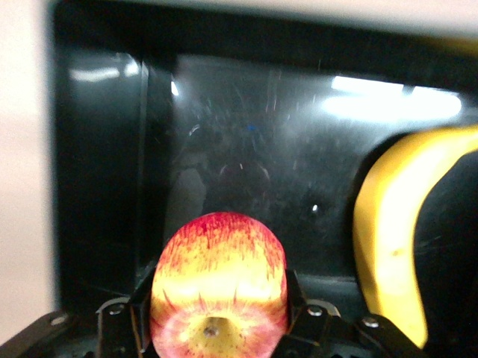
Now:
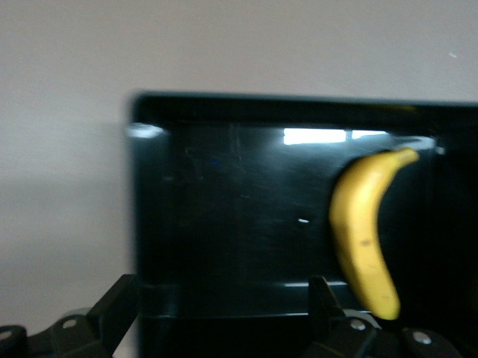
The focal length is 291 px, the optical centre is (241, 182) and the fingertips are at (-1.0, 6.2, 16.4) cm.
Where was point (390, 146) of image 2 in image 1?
[458, 122]
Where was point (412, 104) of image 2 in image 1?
out of view
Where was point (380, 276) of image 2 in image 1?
[408, 299]
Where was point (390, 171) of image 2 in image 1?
[450, 155]
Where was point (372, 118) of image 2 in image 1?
[443, 72]
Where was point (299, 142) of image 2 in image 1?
[328, 100]
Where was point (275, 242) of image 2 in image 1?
[274, 230]
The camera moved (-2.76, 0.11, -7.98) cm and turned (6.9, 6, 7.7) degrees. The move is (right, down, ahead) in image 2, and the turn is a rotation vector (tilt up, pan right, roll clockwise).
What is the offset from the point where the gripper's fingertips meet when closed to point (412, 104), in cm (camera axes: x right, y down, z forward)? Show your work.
Match in image 1: out of view, so can't triangulate
Estimated depth ≈ 22.0 cm
Right of the camera ≈ 13.1 cm
Down from the camera ≈ -6.0 cm
From the fingertips = (right, down, depth) − fingertips = (13.1, -6.0, 22.0) − (-1.0, 6.2, 16.4) = (14.1, -12.2, 5.6) cm
Between the fingers? no
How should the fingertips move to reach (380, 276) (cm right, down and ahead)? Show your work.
Match in image 1: (408, 299)
Lens distortion: small
With the camera's turn undone = (408, 299) rotated by (-6.9, -6, -7.7) degrees = (393, 312)
Parallax in y = 312 − 276 = 36 px
Pixels from centre = 312 − 182 = 130 px
Depth = (focal length × move down − pixels from centre × move ahead) / parallax = (291 × 0.11 − 130 × (-7.98)) / 36 = (32.01 − (-1037.4)) / 36 = 1069.41 / 36 = 29.7 cm
Right of the camera ≈ 14.4 cm
Down from the camera ≈ 9.7 cm
From the fingertips = (right, down, depth) − fingertips = (14.4, 9.7, 29.7) − (-1.0, 6.2, 16.4) = (15.4, 3.5, 13.3) cm
Between the fingers? no
